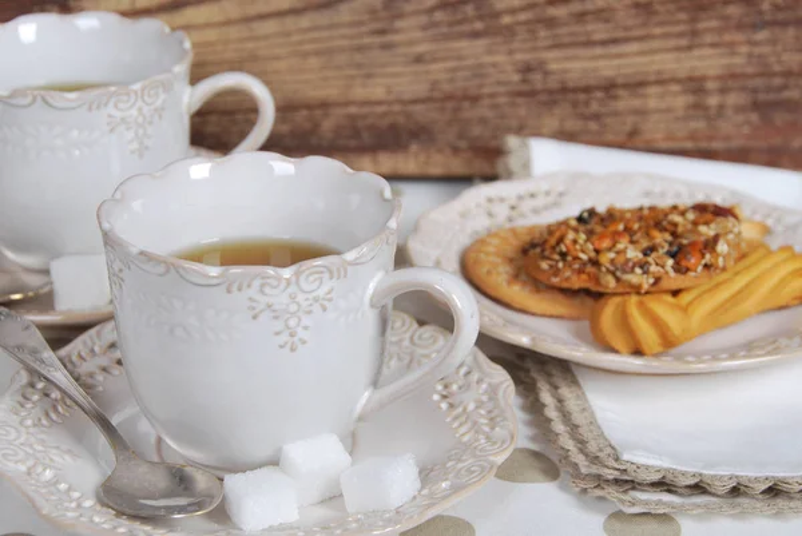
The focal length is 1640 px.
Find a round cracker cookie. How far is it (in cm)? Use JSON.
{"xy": [512, 278], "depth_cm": 57.9}
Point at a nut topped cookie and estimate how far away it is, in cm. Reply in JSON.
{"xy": [636, 249], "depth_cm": 56.4}
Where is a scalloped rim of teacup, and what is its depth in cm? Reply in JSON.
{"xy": [237, 269], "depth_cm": 43.2}
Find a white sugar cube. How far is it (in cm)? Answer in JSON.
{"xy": [380, 483], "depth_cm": 44.0}
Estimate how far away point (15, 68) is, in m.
0.603
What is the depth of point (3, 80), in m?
0.602
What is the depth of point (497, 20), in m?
0.674
